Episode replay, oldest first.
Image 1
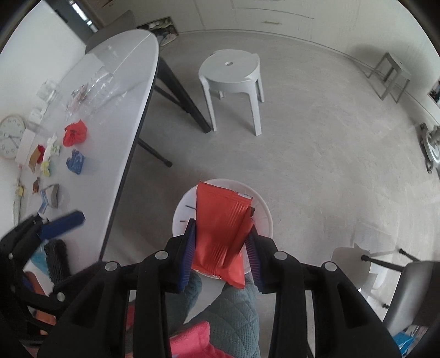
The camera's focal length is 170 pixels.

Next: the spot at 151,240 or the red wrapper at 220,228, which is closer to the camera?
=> the red wrapper at 220,228
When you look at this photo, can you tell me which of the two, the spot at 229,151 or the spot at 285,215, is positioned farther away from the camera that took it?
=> the spot at 229,151
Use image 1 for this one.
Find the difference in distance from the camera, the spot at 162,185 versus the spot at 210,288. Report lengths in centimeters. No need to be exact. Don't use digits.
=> twenty-one centimetres
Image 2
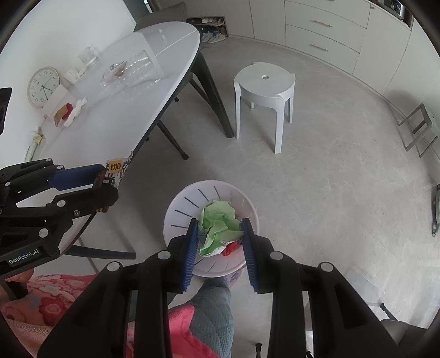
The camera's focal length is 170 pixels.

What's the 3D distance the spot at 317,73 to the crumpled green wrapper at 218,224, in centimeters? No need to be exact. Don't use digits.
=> one hundred seventy-three centimetres
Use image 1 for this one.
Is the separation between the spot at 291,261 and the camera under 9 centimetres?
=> yes
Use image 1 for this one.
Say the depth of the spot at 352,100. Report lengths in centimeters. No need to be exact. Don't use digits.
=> ninety centimetres
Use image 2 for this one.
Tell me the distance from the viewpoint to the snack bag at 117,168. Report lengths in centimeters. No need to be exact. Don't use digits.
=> eleven centimetres
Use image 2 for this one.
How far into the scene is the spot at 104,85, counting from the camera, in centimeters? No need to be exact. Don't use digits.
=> thirty-nine centimetres
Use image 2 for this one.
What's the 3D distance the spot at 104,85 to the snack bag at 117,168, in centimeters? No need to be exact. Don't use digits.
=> fifty-one centimetres
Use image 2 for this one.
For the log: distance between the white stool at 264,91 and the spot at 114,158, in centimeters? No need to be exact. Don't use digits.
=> sixty-four centimetres
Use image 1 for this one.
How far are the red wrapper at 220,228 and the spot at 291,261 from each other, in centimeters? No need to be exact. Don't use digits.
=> five centimetres
